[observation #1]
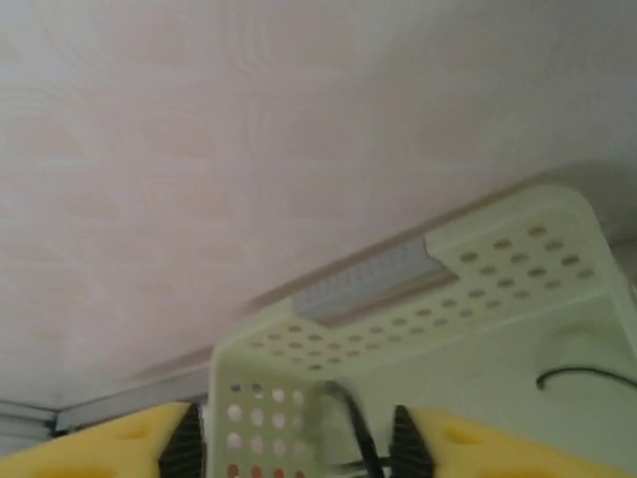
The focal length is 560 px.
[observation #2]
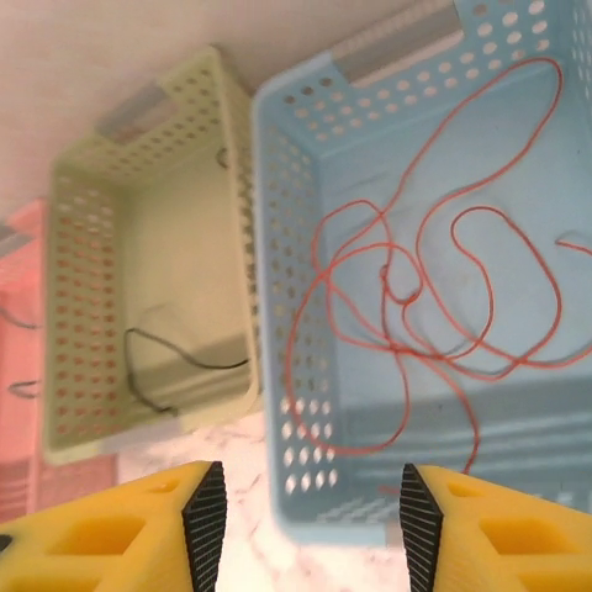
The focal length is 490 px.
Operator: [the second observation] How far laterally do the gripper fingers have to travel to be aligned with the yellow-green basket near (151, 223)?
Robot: 16.5 centimetres left
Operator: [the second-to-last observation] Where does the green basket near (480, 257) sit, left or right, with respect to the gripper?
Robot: right
